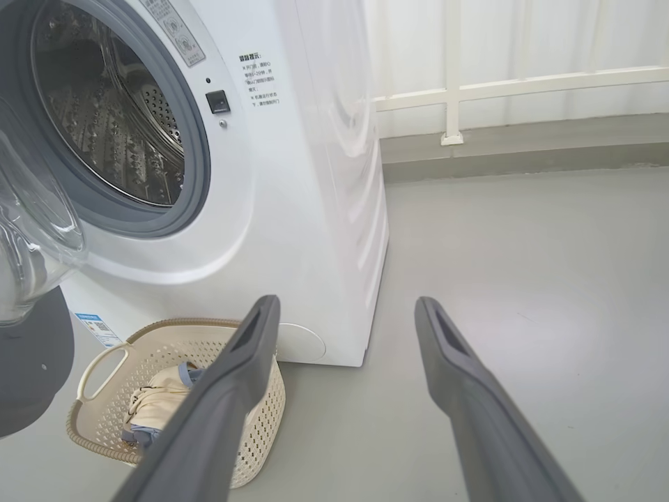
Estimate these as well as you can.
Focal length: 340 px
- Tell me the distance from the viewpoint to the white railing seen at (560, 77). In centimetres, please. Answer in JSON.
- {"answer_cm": 93.9}
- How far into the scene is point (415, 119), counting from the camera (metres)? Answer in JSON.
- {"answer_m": 1.166}
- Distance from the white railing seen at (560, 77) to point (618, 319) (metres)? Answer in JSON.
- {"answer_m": 0.721}
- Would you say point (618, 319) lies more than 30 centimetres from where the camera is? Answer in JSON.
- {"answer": true}
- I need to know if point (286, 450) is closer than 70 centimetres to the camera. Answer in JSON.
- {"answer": true}
